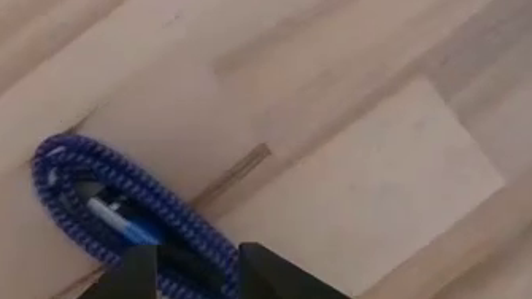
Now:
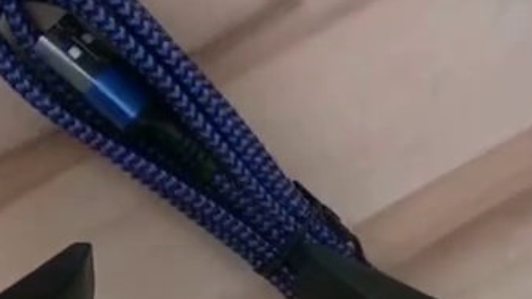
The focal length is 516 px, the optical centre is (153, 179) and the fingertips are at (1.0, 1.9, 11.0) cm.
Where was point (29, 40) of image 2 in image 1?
[80, 205]
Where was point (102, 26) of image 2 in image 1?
[131, 189]
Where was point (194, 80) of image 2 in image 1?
[195, 218]
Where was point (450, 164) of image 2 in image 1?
[408, 251]
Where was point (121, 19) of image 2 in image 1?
[142, 184]
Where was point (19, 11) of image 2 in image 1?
[73, 187]
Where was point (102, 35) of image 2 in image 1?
[131, 194]
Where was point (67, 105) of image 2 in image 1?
[110, 245]
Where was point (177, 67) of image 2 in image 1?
[182, 211]
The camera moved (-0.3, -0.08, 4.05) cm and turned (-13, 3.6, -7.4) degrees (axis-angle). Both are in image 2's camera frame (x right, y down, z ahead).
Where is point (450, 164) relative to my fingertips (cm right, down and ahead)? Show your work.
Match in image 1: (408, 251)
Lens distortion: small
Without the rotation = (408, 251) rotated by (13, -3.6, 7.4) degrees = (363, 162)
Shift in x = 363 - 450 = -87 px
Pixels from centre = 363 - 153 = 210 px
Depth = (focal length · move right - pixels from centre · move ahead) / shift = (516 · (-0.3) - 210 · 4.05) / (-87) = (-154.8 - 850.5) / (-87) = -1005.3 / (-87) = 11.6 cm
Right of the camera = (x - centre x) · depth / focal length = (450 - 153) · 11.6 / 516 = 6.7 cm
Down from the camera = (y - centre y) · depth / focal length = (164 - 179) · 11.6 / 516 = -0.3 cm
From the fingertips = (right, down, depth) - fingertips = (6.7, -0.3, 11.6) - (1.0, 1.9, 11.0) = (5.7, -2.2, 0.6) cm
Between the fingers? no
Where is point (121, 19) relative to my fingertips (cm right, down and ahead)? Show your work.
Match in image 1: (142, 184)
Lens distortion: small
Without the rotation = (142, 184) rotated by (13, -3.6, 7.4) degrees = (116, 62)
Shift in y = 62 - 19 = 43 px
Pixels from centre = 62 - 179 = -117 px
Depth = (focal length · move down - pixels from centre · move ahead) / shift = (516 · (-0.08) - (-117) · 4.05) / 43 = (-41.28 - (-473.85)) / 43 = 432.57 / 43 = 10.1 cm
Right of the camera = (x - centre x) · depth / focal length = (121 - 153) · 10.1 / 516 = -0.6 cm
Down from the camera = (y - centre y) · depth / focal length = (19 - 179) · 10.1 / 516 = -3.1 cm
From the fingertips = (right, down, depth) - fingertips = (-0.6, -3.1, 10.1) - (1.0, 1.9, 11.0) = (-1.6, -5.0, -0.9) cm
Between the fingers? no
